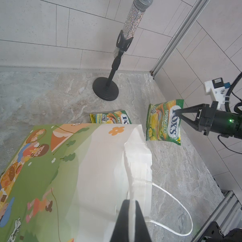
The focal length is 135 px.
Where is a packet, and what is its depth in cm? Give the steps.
Pixel: (163, 123)
Endpoints: (162, 140), (165, 101)
Size in the image = √((165 − 162)² + (140 − 101)²) = 39 px
Real size ≈ 12.6 cm
Depth = focal length × real size / size in the image = 135 × 12.6 / 39 = 43.6 cm
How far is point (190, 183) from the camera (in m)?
0.544
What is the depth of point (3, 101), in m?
0.380
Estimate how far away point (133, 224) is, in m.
0.069
